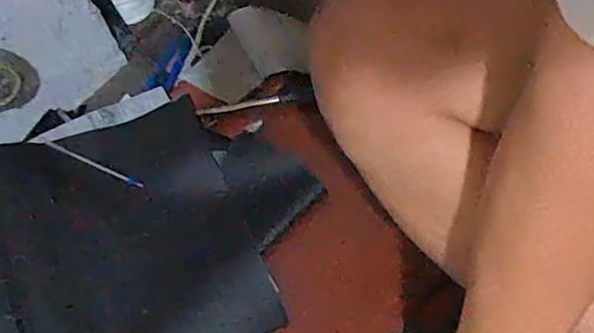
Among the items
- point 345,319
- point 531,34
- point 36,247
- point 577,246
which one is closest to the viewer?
point 577,246

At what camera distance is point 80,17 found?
70.0cm

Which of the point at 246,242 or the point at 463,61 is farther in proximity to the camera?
the point at 246,242

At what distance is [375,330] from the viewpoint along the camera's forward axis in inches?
22.42

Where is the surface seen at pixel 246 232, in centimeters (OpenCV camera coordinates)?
(-5.4, 7.0, 64.5)

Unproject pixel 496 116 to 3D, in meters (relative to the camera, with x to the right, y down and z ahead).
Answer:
(0.125, -0.031, 0.370)

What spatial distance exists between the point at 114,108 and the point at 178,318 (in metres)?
0.25

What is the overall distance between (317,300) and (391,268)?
81mm

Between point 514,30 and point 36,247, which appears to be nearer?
point 514,30

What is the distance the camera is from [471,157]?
384 mm

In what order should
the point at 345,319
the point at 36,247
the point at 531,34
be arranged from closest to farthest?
the point at 531,34
the point at 345,319
the point at 36,247

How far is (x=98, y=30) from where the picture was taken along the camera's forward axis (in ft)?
2.39

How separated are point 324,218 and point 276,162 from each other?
0.09 metres

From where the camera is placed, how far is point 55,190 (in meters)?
0.67

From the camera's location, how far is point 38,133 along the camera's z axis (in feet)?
2.21

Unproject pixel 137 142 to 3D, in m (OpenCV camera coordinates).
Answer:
(-0.181, -0.027, 0.690)

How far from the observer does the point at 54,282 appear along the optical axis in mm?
640

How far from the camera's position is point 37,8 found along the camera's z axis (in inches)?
25.68

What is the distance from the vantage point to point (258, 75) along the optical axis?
726mm

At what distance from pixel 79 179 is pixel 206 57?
21.6 centimetres

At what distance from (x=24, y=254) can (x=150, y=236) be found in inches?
5.16

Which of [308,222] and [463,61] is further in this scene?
[308,222]

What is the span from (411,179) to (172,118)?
377mm
